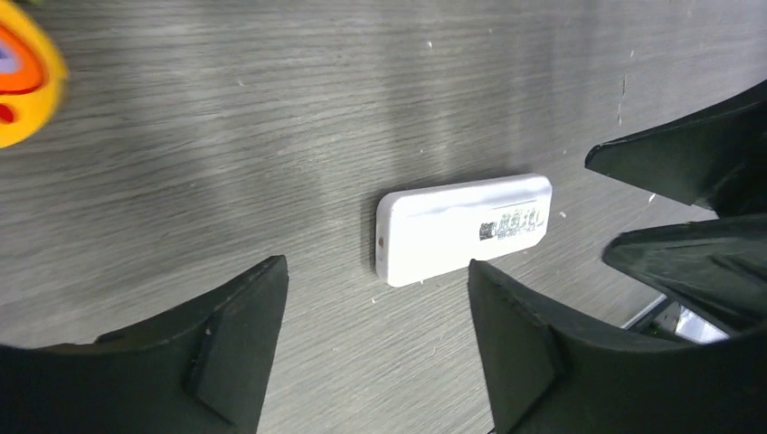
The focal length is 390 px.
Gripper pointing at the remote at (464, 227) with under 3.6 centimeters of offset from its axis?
No.
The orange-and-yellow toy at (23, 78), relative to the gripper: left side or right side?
Left.
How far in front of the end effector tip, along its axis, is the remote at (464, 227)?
5.0 centimeters.
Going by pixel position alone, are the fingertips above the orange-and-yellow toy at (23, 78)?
No.
